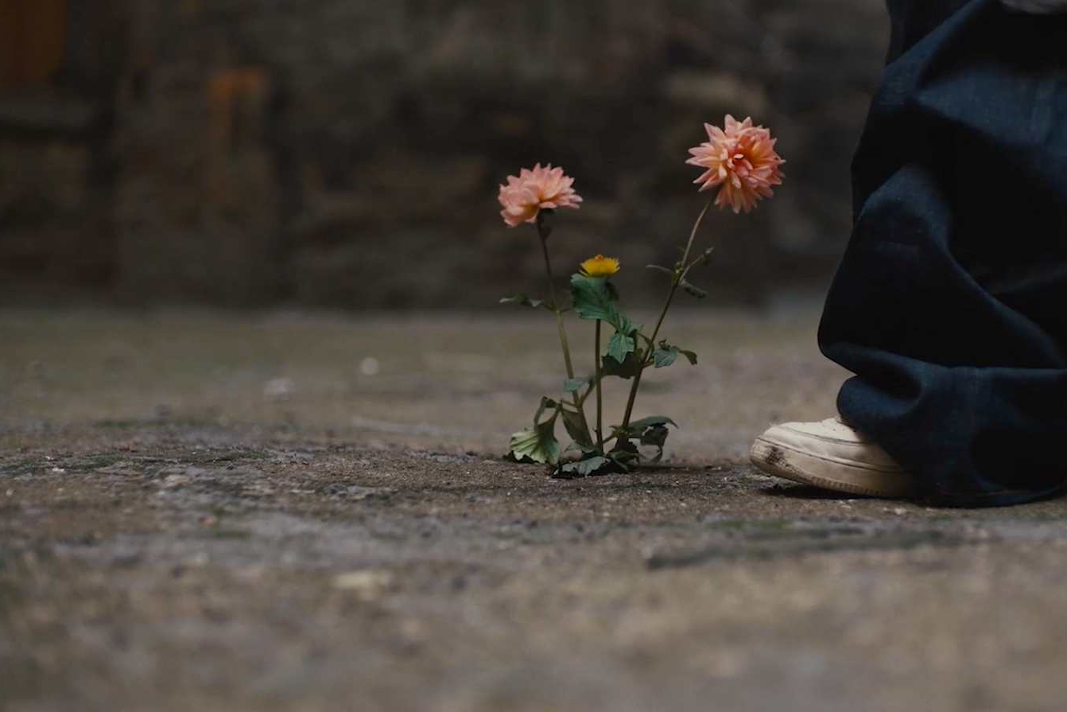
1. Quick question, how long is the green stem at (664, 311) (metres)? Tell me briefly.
It comes to about 0.20 m.
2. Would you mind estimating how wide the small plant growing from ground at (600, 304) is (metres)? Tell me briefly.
Around 0.20 m, I'd say.
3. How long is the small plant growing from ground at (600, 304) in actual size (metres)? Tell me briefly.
Maybe 0.32 m.
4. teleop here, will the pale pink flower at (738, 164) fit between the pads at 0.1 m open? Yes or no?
Yes
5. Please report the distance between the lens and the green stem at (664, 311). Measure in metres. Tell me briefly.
The depth is 1.47 m.
